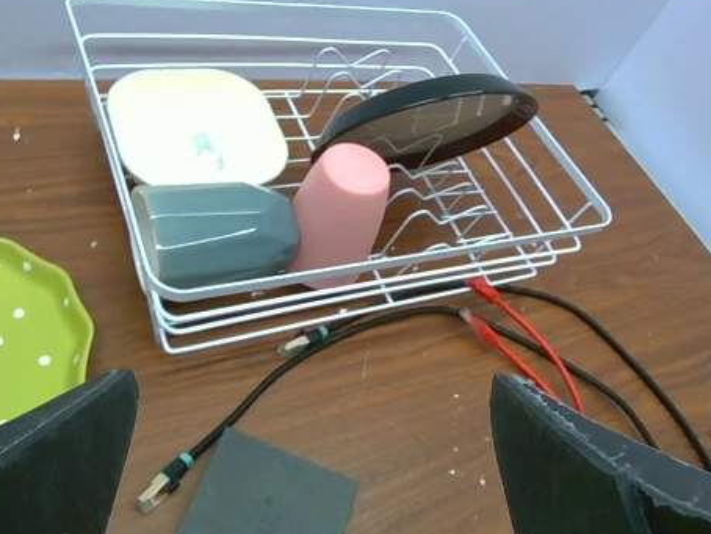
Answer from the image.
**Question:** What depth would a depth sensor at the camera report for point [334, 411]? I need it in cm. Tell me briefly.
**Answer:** Roughly 46.8 cm.

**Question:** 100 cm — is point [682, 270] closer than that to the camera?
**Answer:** Yes

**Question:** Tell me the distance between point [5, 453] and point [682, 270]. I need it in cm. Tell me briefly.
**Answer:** Best guess: 77.4 cm.

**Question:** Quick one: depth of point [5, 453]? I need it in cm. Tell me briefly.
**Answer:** About 9.0 cm from the camera.

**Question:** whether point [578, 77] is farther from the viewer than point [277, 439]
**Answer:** Yes

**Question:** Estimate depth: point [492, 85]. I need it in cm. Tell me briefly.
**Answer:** 47.6 cm from the camera.

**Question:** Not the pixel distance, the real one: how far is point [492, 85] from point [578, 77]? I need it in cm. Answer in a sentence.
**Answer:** I'd say 51.3 cm.

